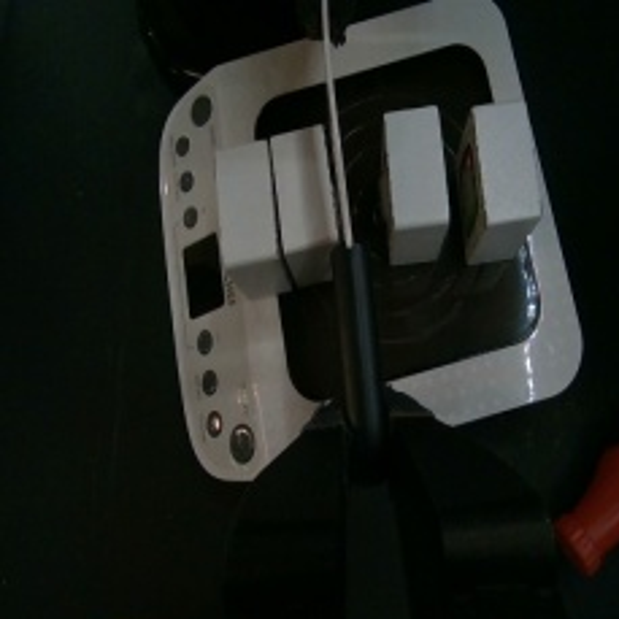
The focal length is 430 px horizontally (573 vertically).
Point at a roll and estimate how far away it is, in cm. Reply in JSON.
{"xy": [409, 195], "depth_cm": 16.3}
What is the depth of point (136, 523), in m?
0.216
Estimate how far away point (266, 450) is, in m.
0.197
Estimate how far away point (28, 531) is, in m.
0.219
